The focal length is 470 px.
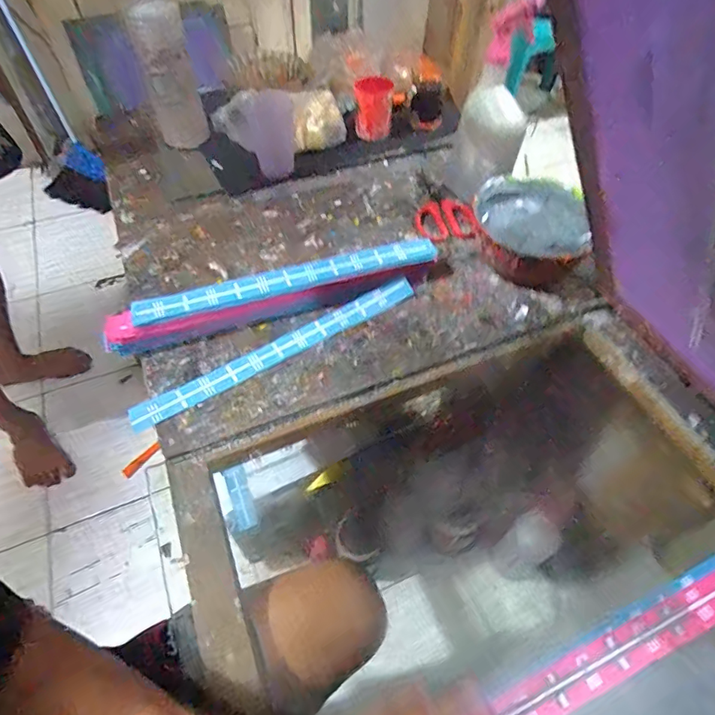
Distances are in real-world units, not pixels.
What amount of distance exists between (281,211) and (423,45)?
52.1cm

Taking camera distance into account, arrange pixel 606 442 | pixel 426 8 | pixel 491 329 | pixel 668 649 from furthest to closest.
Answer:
pixel 426 8 > pixel 491 329 > pixel 606 442 > pixel 668 649

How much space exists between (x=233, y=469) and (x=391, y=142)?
656mm

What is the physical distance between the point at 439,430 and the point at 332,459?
132 millimetres

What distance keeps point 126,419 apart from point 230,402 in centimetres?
11.3

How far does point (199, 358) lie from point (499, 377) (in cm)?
37.3

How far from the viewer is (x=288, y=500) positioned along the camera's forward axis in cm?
53.8

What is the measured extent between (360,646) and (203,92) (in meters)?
1.056

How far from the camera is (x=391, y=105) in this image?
34.20 inches

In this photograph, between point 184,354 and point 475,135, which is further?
point 475,135

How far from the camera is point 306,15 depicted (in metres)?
1.779

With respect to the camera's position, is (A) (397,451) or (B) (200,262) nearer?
(A) (397,451)

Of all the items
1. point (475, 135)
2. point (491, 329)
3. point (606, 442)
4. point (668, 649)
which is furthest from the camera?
point (475, 135)

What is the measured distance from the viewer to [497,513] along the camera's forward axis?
1.727 ft

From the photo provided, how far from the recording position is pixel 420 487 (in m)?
0.547

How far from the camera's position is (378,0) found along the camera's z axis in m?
0.930

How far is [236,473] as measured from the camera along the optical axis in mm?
525

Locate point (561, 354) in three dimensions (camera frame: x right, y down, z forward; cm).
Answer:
(26.0, -0.4, 60.2)

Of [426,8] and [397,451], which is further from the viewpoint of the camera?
[426,8]

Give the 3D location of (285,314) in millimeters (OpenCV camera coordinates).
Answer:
(-93, -56, 617)

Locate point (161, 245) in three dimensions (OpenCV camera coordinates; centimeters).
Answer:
(-29.3, -16.8, 70.9)

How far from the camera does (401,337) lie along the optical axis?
0.612 meters

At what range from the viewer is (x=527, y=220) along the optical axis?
2.265ft
